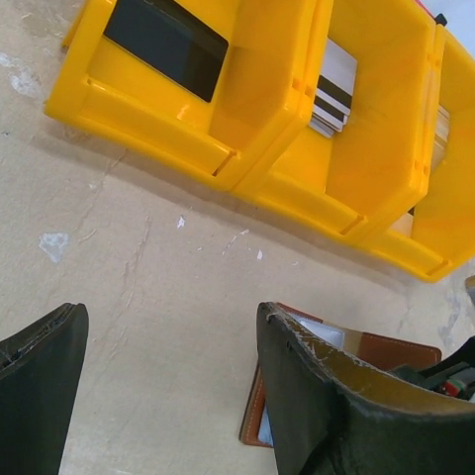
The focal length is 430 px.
Do we move right or left to line up with the wallet at x=385, y=351?
Right.
How far is the wallet at x=385, y=351 beyond where the jaws currently end, along the gripper axis?
8.2 cm.
